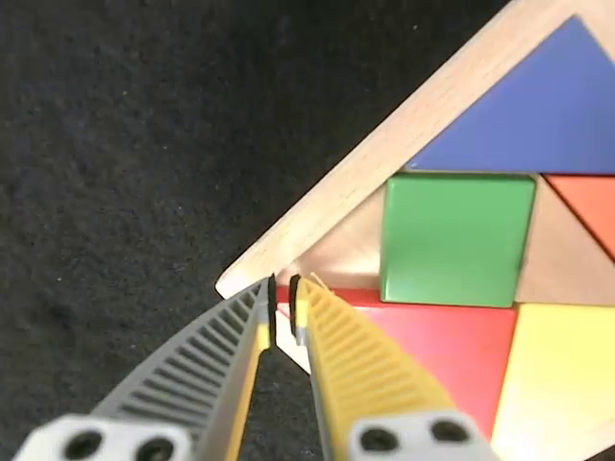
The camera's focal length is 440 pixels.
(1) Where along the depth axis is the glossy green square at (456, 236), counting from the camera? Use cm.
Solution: 11.9 cm.
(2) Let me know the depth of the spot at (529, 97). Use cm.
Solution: Depth: 10.6 cm.
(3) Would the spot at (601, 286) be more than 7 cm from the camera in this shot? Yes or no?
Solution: Yes.
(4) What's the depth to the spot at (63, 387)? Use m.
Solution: Depth: 0.159 m.
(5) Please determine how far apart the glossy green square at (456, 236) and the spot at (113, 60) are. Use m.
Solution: About 0.101 m.
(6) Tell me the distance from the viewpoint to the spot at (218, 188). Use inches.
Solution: About 4.8 in.
